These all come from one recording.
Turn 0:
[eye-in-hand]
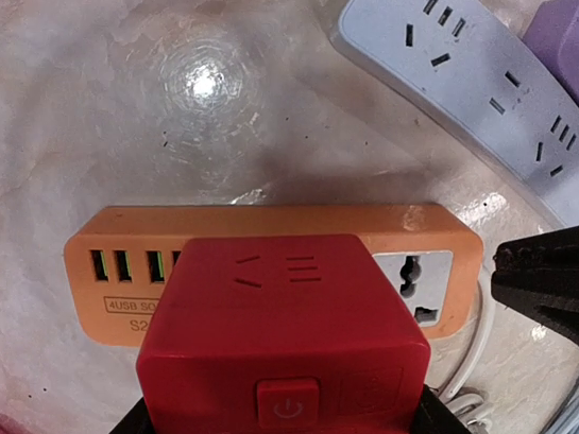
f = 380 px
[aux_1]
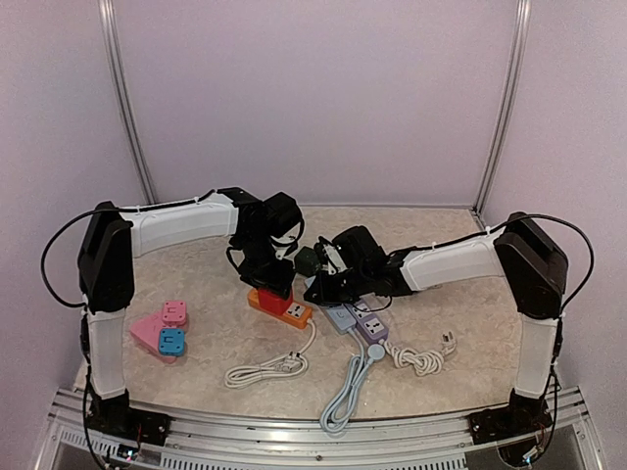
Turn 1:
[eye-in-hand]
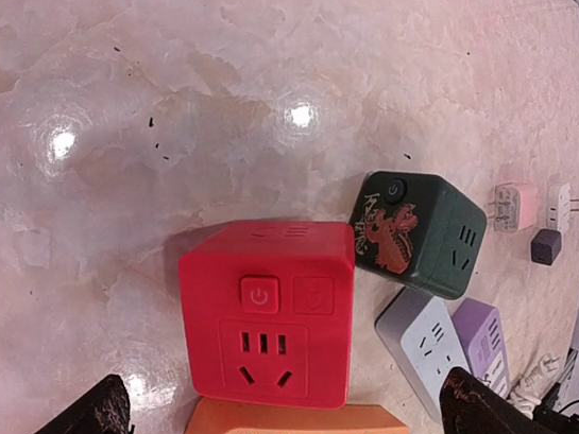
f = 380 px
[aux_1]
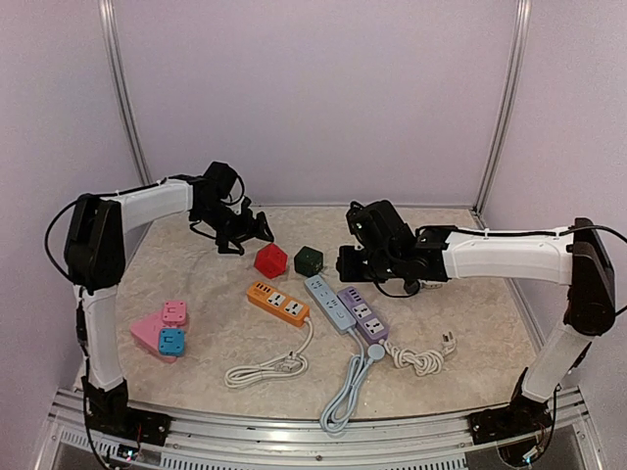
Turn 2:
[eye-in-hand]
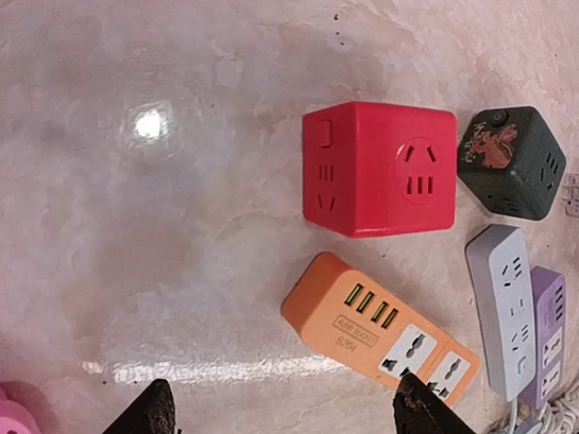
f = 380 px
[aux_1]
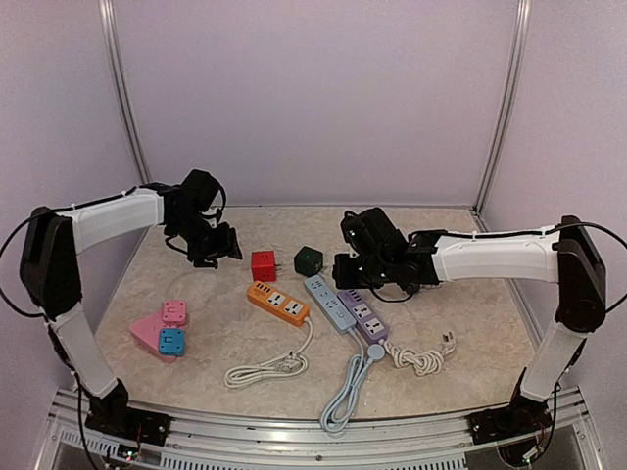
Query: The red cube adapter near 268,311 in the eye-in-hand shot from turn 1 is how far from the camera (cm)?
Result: Approx. 11.9 cm
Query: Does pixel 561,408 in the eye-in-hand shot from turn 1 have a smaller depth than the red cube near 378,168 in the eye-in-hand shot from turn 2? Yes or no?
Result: No
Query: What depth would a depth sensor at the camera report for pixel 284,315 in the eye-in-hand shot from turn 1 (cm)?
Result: Approx. 11.9 cm
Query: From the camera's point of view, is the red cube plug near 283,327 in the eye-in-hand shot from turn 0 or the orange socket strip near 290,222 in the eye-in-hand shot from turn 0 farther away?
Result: The orange socket strip
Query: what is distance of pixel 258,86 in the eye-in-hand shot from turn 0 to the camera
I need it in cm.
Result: Approx. 13.8 cm
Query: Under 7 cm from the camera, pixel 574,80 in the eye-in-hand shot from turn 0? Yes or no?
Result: No
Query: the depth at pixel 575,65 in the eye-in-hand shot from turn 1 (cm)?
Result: Approx. 42.6 cm
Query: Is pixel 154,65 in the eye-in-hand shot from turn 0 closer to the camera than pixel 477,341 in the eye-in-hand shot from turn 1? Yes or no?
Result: Yes
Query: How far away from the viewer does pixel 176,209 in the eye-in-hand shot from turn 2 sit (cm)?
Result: Approx. 18.7 cm
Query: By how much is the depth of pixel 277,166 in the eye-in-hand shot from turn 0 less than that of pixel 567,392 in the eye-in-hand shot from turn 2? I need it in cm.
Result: 23.7 cm
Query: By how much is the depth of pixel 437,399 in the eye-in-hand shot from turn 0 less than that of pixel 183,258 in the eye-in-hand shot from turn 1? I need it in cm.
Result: 4.5 cm
